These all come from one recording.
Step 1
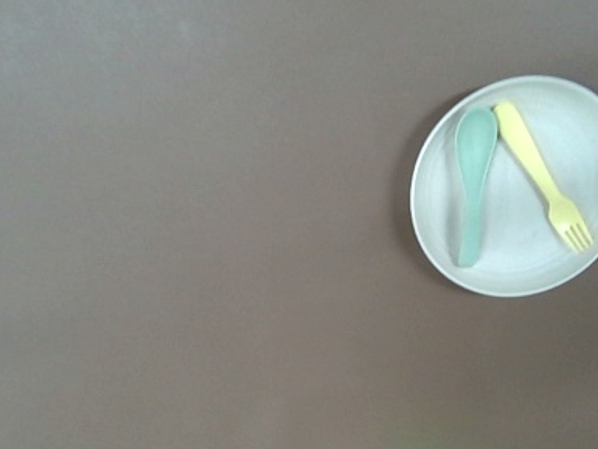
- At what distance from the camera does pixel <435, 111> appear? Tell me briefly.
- The range from the camera to pixel <435, 111> is 0.534 metres.
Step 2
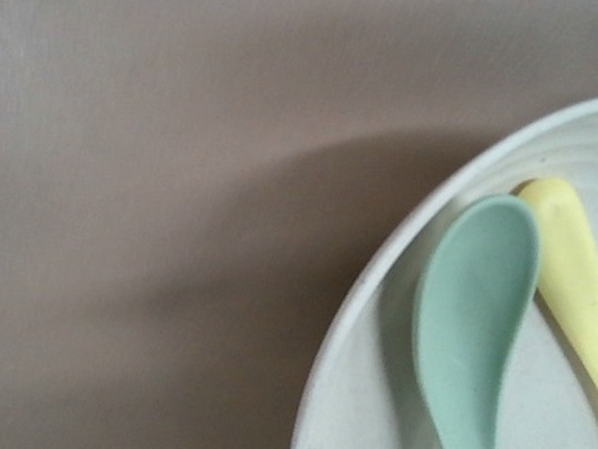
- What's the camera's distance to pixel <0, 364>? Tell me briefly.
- Measured from the camera, pixel <0, 364> is 0.220 metres away.
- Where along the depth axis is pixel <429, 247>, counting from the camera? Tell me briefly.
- The z-distance from the camera to pixel <429, 247> is 0.171 metres.
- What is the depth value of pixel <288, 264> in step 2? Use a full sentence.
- The distance from the camera to pixel <288, 264> in step 2 is 0.225 metres.
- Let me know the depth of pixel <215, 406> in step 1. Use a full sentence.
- The camera is separated from pixel <215, 406> in step 1 by 0.628 metres.
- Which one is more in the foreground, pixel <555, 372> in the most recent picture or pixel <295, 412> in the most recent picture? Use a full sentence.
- Between pixel <555, 372> in the most recent picture and pixel <295, 412> in the most recent picture, the one closer to the camera is pixel <555, 372> in the most recent picture.
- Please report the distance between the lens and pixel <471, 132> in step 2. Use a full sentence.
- Looking through the camera, pixel <471, 132> in step 2 is about 0.220 metres away.
